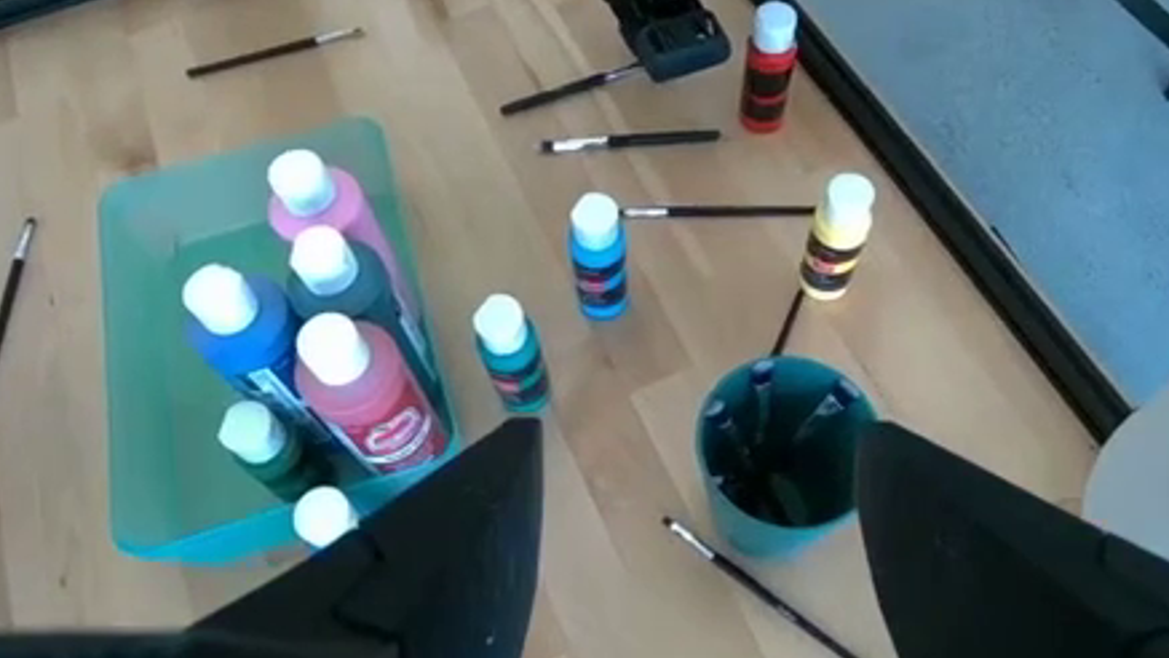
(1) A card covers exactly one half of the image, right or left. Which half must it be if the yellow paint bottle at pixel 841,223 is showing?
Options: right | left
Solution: left
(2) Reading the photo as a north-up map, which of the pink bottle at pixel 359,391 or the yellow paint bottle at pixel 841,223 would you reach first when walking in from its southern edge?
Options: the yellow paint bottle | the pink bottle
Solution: the pink bottle
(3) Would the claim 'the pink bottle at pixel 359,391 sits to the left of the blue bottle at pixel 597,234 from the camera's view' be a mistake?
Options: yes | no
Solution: no
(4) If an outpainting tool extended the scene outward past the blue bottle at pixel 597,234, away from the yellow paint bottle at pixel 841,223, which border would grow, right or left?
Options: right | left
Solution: left
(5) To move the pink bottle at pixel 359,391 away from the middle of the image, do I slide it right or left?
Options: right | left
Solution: left
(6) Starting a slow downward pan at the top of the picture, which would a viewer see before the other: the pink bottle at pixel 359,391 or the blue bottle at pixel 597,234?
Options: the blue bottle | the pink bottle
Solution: the blue bottle
